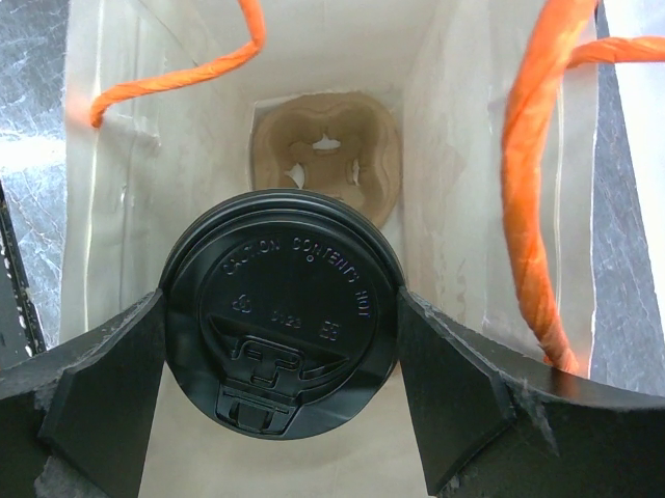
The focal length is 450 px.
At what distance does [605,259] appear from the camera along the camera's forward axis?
59.3cm

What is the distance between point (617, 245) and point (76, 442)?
0.67 metres

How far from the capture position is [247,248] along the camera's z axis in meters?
0.14

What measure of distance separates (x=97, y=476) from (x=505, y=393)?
0.08 meters

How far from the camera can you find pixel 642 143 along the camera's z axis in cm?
62.7

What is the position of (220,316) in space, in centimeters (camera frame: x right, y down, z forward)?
(-3.6, 2.2, 14.3)

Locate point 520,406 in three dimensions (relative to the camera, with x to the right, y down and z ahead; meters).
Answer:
(0.029, 0.024, 0.072)

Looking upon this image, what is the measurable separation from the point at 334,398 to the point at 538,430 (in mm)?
92

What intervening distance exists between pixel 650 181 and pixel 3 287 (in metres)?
0.74

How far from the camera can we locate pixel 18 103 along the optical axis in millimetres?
290

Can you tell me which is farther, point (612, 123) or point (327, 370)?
point (612, 123)

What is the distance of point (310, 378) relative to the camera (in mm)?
149

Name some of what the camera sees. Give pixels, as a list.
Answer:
- paper bag (472,156)
- cardboard cup carrier (327,156)

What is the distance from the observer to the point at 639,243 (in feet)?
2.06

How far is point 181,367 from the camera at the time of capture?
14.4 cm

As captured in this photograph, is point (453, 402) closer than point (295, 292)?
Yes

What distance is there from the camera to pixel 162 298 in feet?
0.44
